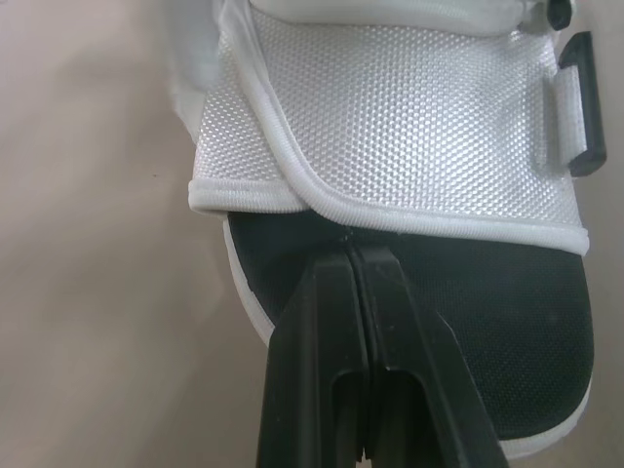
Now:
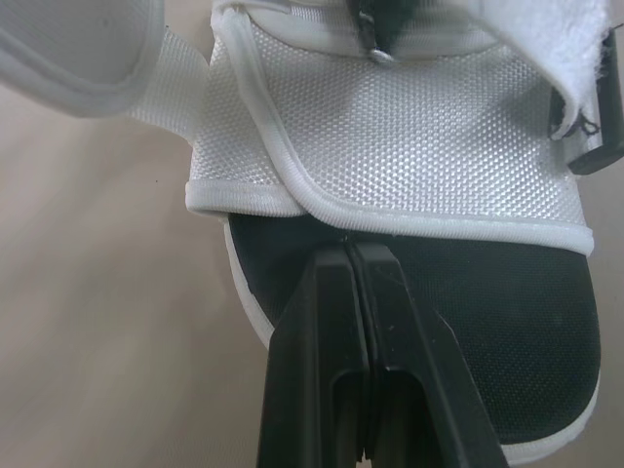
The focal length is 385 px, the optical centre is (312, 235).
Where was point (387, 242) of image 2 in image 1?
[388, 242]
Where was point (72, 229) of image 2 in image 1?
[74, 228]
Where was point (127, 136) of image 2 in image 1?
[127, 134]
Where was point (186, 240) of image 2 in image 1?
[188, 239]
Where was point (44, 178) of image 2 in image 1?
[45, 177]
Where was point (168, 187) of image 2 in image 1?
[169, 186]
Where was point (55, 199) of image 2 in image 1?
[56, 198]
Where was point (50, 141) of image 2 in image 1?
[50, 140]
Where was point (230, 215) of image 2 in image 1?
[231, 214]
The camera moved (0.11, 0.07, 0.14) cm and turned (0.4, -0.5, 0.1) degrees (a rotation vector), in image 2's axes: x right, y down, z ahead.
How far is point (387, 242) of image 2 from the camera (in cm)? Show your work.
Match in image 1: (388, 242)
Lens distortion: small
With the camera's turn undone = (388, 242) rotated by (-0.4, 0.5, -0.1) degrees = (392, 245)
Shift in x = 392 - 387 = 5 px, too small to triangulate
Depth by eye: about 9.4 cm
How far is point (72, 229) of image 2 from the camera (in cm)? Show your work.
Match in image 1: (74, 228)
Lens distortion: small
With the camera's turn undone = (74, 228) rotated by (-0.4, 0.5, -0.1) degrees = (79, 231)
Shift in x = 79 - 72 = 7 px, too small to triangulate
Depth by eye: about 11.8 cm
